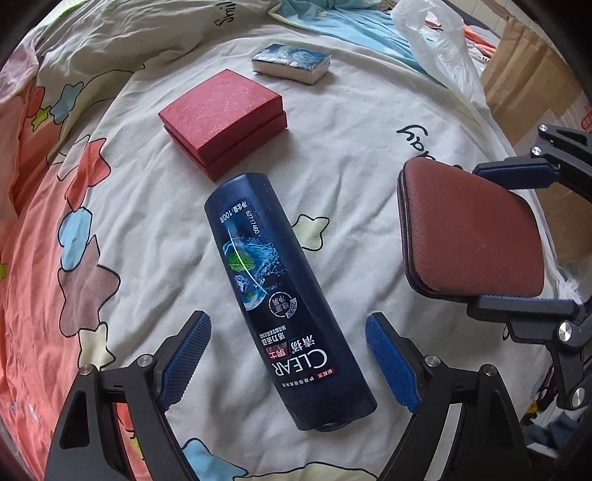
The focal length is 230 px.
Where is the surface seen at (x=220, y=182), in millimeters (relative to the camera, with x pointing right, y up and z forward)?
(-45, 47, 143)

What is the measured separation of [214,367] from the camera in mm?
116

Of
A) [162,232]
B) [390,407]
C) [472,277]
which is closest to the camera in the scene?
[472,277]

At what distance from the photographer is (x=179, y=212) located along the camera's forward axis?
13.8 centimetres

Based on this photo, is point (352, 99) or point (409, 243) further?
point (352, 99)

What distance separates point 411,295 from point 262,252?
0.299ft

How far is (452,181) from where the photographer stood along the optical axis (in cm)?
7.6

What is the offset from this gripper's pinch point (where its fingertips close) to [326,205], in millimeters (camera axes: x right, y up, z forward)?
(24, 64, 6)

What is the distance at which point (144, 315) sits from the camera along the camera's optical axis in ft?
0.405

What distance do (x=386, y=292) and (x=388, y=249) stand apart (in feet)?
0.084

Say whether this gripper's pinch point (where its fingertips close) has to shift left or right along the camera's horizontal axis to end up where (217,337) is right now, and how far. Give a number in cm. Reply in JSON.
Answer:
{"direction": "left", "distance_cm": 4.0}

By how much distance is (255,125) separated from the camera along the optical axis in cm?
13.0

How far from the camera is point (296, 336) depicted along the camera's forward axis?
0.092m

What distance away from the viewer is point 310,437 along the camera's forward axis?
0.105 meters

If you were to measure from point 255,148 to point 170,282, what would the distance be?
4.15 inches

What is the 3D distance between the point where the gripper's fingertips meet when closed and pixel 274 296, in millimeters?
38

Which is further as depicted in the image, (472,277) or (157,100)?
(157,100)

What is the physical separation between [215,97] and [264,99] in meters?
0.036

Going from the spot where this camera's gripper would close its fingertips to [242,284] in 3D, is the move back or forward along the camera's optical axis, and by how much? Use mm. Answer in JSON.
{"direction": "back", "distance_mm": 28}

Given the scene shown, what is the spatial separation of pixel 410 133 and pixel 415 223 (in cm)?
13.2

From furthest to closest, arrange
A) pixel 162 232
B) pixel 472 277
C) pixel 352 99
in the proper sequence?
pixel 352 99, pixel 162 232, pixel 472 277

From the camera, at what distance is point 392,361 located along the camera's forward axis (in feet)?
0.265

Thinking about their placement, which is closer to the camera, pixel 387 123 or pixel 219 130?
pixel 219 130

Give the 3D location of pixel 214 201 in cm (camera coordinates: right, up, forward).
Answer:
(-3.8, 2.7, 11.2)

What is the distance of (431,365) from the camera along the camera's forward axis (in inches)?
2.57

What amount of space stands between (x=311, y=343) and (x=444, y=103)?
260mm

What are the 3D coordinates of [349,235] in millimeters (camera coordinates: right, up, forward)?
(37, 10, 131)
